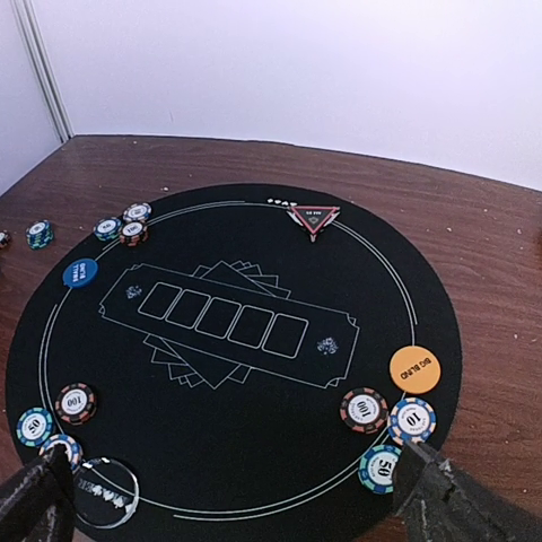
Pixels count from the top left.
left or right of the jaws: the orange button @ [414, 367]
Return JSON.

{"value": "right"}

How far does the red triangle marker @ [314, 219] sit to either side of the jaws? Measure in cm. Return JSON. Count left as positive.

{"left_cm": -9.9}

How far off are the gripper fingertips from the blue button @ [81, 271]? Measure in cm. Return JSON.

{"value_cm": 41.2}

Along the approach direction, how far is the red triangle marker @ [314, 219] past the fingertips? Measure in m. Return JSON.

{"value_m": 0.386}

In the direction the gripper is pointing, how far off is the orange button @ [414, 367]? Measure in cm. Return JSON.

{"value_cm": 18.7}

